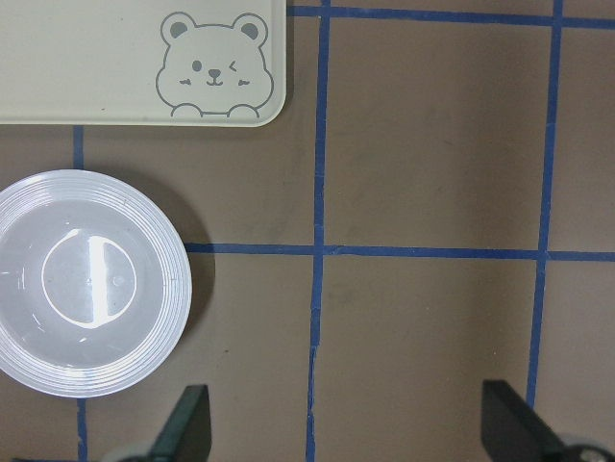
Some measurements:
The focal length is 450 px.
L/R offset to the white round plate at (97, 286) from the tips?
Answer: left by 0.231 meters
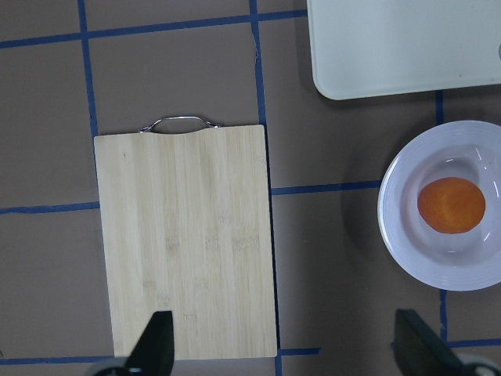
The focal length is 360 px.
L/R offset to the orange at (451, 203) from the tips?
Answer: right by 0.231 meters
